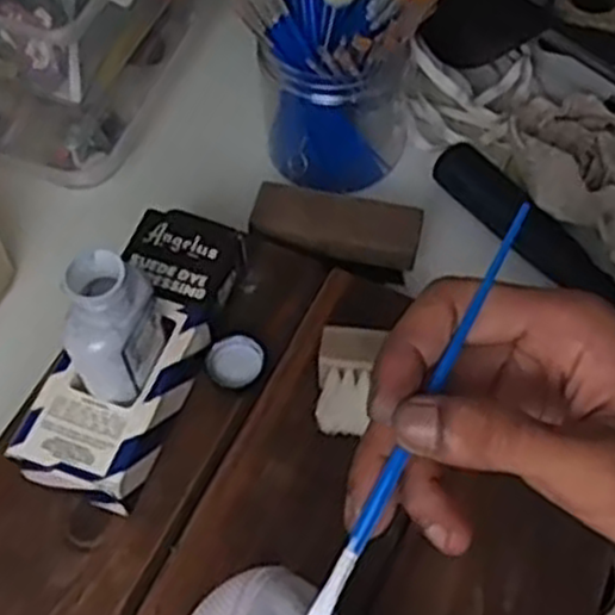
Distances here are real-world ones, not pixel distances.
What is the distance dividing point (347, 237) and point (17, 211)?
0.20m

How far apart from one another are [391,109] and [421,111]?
3.3cm

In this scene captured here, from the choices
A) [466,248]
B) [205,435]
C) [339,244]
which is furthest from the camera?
[466,248]

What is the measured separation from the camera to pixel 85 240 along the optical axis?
55.5cm

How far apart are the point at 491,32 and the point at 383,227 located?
199mm

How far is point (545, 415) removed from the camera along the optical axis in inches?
12.37

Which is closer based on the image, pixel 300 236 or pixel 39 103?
pixel 300 236

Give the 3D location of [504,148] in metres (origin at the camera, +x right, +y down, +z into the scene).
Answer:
(0.126, -0.102, 0.571)

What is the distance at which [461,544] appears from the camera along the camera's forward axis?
300 mm

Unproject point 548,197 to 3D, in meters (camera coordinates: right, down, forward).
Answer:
(0.141, -0.064, 0.523)

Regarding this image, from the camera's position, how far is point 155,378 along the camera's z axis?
42.2cm

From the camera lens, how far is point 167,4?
61.9 centimetres

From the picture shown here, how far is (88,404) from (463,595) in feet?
0.61

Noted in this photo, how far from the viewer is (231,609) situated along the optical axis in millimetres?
307

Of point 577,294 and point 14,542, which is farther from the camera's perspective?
point 14,542

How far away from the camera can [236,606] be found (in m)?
0.31

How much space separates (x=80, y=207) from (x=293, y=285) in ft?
0.52

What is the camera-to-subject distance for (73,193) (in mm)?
557

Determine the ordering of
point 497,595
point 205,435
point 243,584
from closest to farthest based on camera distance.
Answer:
point 243,584 < point 497,595 < point 205,435

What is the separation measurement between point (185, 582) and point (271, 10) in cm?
29.8

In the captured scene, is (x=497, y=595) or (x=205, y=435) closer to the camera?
(x=497, y=595)

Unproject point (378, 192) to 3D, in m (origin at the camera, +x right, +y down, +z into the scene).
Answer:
(0.045, -0.074, 0.576)

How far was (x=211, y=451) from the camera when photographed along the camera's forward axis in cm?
43.7
